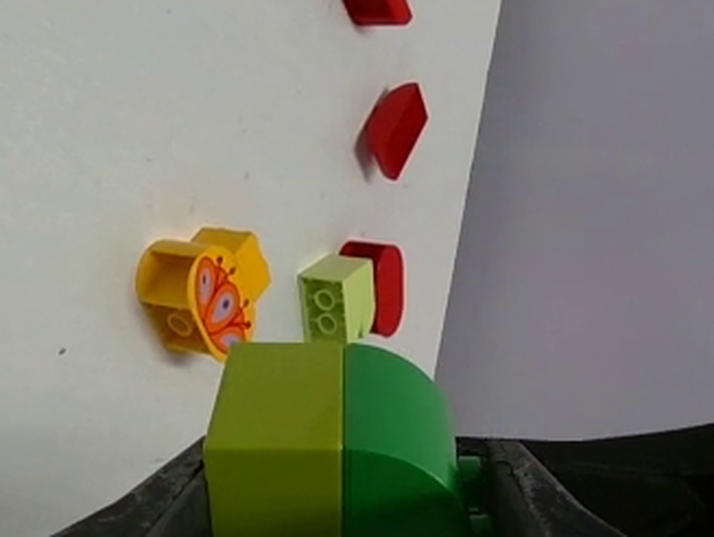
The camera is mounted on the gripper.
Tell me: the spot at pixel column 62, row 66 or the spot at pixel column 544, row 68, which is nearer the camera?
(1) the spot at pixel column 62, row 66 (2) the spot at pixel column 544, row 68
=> 1
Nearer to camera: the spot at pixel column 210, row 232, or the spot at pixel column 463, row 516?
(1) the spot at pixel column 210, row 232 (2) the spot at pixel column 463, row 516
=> 2
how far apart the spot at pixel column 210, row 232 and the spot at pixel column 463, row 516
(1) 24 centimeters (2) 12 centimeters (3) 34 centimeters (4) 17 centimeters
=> 3
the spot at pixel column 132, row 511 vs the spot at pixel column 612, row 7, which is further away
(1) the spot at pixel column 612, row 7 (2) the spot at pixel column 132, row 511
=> 1
